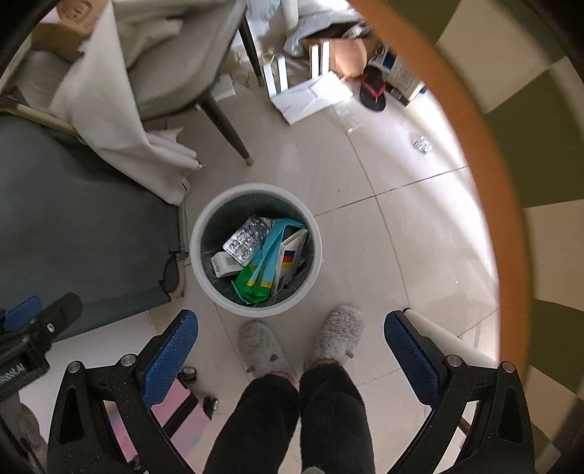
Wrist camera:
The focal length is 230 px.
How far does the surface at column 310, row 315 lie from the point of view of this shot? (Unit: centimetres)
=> 65.2 centimeters.
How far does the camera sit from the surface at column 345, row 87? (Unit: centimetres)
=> Roughly 61.8 centimeters from the viewpoint.
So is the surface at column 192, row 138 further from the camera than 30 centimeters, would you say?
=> yep
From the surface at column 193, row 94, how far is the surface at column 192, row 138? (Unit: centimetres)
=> approx 47.3 centimeters
